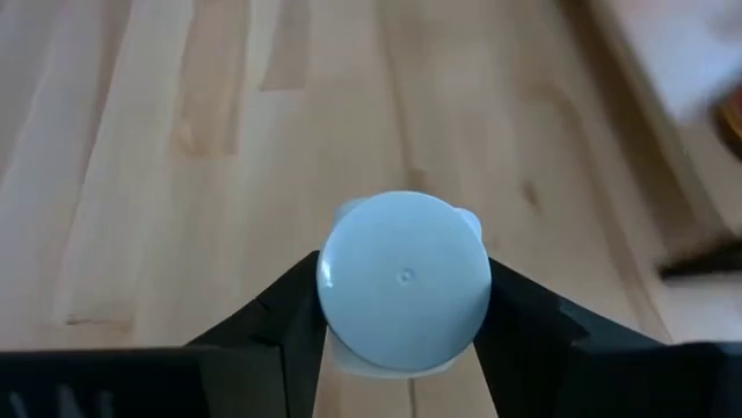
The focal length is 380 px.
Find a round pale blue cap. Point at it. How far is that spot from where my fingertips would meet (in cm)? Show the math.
Where the fingertips would meet: at (407, 270), depth ≈ 10.9 cm
Round pale blue cap: at (404, 286), depth ≈ 8.5 cm
Forward = object depth − fingertip depth = 8.5 − 10.9 = -2.4 cm
Right of the fingertips ≈ -0.3 cm
Down from the fingertips ≈ -0.1 cm
Straight-line distance = √(forward² + right² + down²) = √((-2.4)² + (-0.3)² + (-0.1)²) = 2.4 cm
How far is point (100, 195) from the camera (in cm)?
21.2
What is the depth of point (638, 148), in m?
0.238
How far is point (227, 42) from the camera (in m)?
0.267
